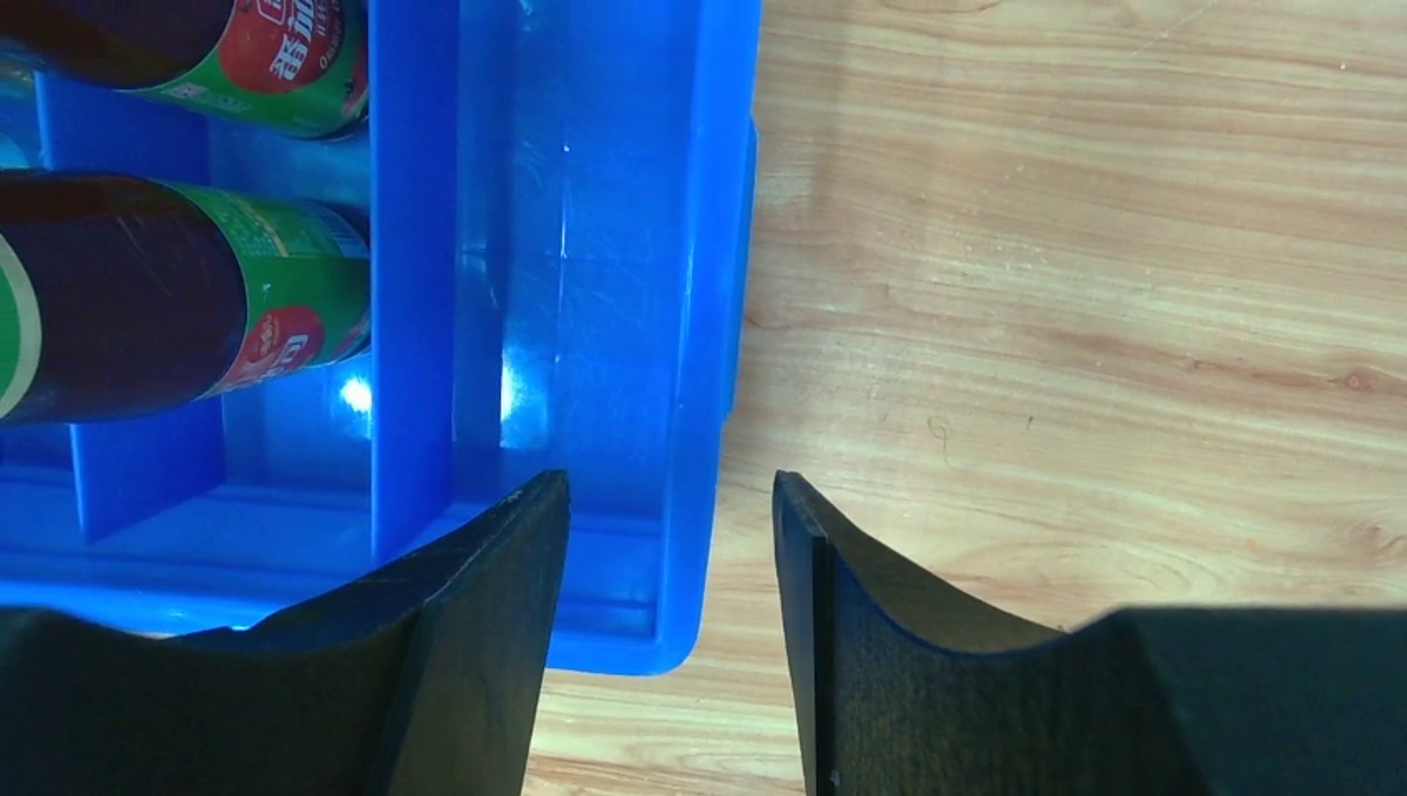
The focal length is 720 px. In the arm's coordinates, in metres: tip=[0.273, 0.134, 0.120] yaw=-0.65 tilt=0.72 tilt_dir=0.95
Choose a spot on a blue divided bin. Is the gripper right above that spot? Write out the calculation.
Blue divided bin: pixel (545, 169)
Spot straight below the gripper: (674, 465)
Gap right in the image ≈ -0.048 m
Gap up in the image ≈ 0.079 m
Image right, in the arm's axes = (cos(yaw), sin(yaw)) = (cos(-0.65), sin(-0.65)) = (0.796, -0.605)
Image up, in the arm's axes = (-sin(yaw), cos(yaw)) = (0.605, 0.796)
Move = gap right × image right + gap up × image up = -0.048 × (0.796, -0.605) + 0.079 × (0.605, 0.796) = (0.010, 0.092) m
New position = tip + move = (0.273, 0.134) + (0.010, 0.092) = (0.283, 0.226) m
Length of the move = √(0.010² + 0.092²) = 0.093 m
Lined up (within 0.02 m)? 0.093 ≥ 0.02, so no
